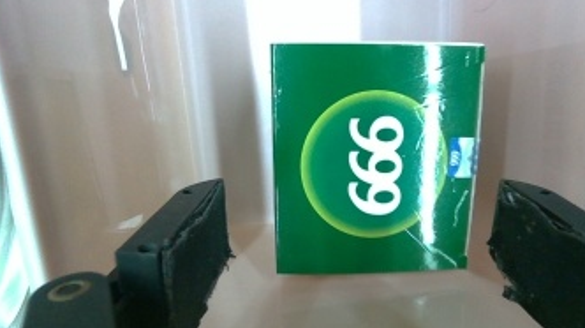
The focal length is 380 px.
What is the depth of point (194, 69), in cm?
20.0
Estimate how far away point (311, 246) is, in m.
0.144
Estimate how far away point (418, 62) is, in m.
0.132
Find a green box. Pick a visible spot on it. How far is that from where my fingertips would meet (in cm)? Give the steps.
Where the fingertips would meet: at (355, 200), depth ≈ 11.2 cm
Green box: at (376, 103), depth ≈ 13.4 cm
Forward = object depth − fingertip depth = 13.4 − 11.2 = 2.2 cm
Right of the fingertips ≈ 0.9 cm
Down from the fingertips ≈ -3.3 cm
Distance = √(forward² + right² + down²) = √(2.2² + 0.9² + (-3.3)²) = 4.1 cm
